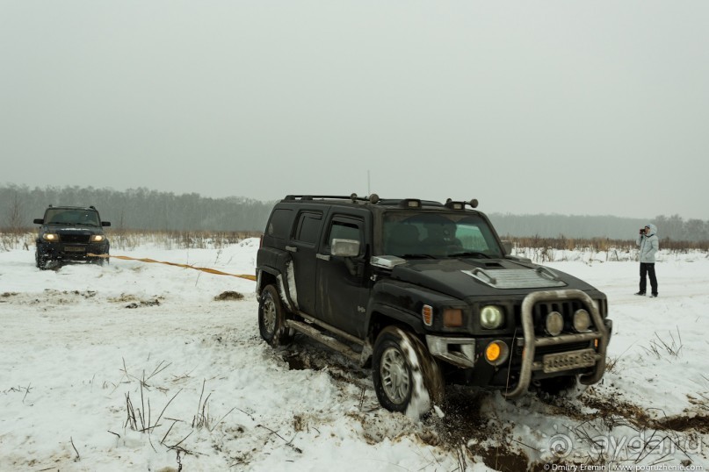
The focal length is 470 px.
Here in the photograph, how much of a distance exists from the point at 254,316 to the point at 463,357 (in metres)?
6.08

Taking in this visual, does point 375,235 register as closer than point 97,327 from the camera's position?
Yes

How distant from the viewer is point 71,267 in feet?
44.8

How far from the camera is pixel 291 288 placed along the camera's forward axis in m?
6.20

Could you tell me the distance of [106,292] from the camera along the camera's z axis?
11.4m

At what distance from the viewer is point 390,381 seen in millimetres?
4320

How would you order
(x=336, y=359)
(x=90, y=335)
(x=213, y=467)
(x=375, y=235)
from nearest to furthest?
(x=213, y=467) < (x=375, y=235) < (x=336, y=359) < (x=90, y=335)

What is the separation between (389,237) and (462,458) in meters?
2.23

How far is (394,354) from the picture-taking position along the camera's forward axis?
4.24m

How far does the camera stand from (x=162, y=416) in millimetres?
4168

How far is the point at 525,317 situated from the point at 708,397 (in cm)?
278

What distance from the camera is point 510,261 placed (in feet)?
16.4

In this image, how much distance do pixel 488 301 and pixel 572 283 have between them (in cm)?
110

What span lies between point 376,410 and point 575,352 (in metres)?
1.79

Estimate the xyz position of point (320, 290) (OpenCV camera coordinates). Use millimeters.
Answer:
(-406, 650, 5551)

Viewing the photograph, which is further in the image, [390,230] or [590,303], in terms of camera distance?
[390,230]

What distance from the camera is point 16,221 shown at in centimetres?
2503

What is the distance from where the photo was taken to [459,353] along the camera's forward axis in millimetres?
3756

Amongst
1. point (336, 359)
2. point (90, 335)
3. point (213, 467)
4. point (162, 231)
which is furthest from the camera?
point (162, 231)

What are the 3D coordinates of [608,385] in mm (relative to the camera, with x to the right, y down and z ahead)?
(2796, 1649, 5160)

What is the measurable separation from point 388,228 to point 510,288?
4.82 feet

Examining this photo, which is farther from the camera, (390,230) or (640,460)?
(390,230)

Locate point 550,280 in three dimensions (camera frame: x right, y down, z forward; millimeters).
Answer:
(1773, 402, 4242)
